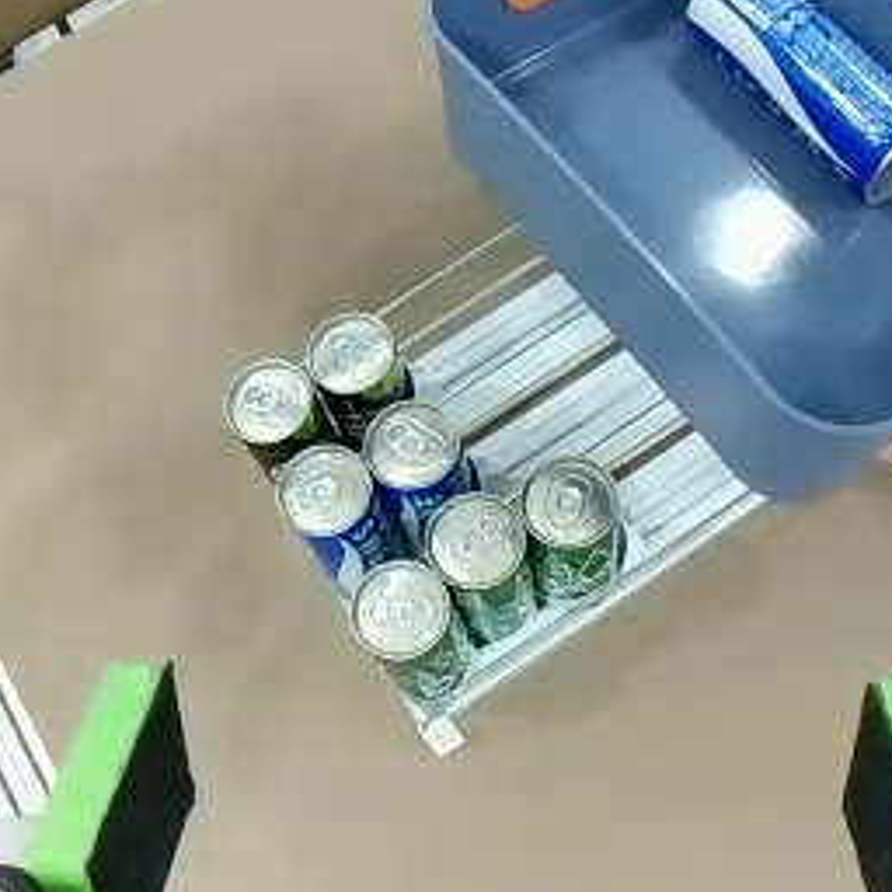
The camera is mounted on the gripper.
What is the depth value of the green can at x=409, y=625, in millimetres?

624 millimetres

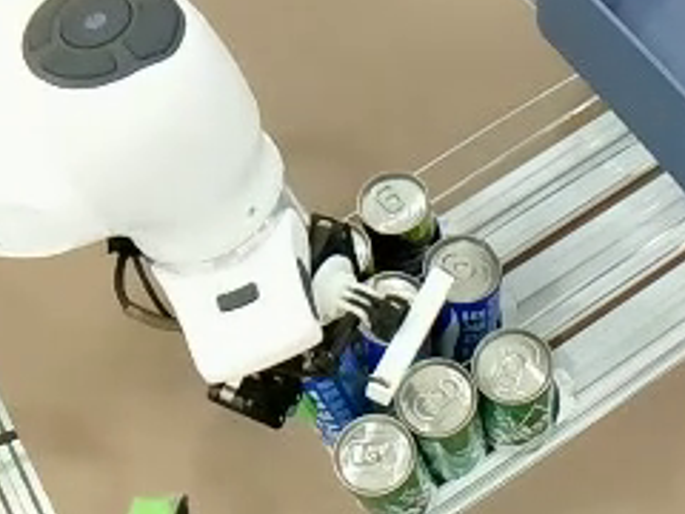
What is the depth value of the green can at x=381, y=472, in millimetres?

622 millimetres

